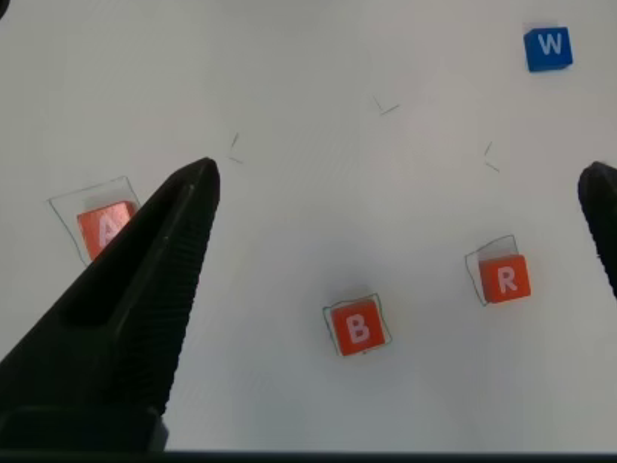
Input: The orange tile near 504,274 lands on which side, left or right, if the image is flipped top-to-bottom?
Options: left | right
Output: right
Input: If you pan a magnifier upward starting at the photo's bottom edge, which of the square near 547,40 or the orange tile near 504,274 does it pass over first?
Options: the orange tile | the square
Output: the orange tile
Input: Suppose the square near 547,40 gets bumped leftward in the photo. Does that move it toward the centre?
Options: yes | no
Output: yes
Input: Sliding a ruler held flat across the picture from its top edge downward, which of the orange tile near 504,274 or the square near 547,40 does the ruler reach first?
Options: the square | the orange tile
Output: the square
